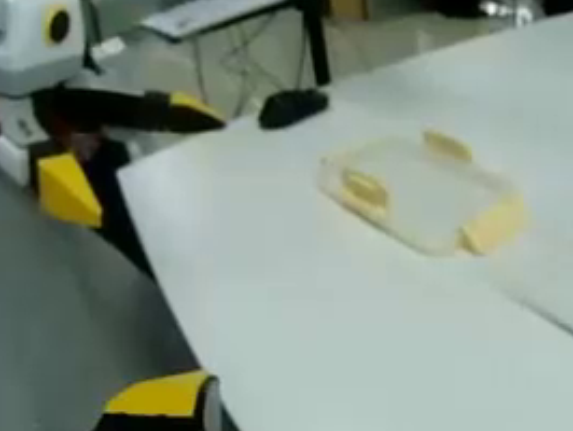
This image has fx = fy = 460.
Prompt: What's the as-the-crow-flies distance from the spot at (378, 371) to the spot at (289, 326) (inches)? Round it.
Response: Close to 3 in.

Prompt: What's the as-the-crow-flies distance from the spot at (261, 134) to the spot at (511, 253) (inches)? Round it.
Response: Close to 14 in.

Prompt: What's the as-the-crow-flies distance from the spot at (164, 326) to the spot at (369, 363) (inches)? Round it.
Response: Close to 8 in.

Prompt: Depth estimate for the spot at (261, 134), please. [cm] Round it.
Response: Roughly 58 cm from the viewpoint.

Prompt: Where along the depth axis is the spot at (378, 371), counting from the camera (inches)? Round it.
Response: Looks like 10 in.

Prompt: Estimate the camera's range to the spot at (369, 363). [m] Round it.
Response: The camera is 0.25 m from the spot at (369, 363).

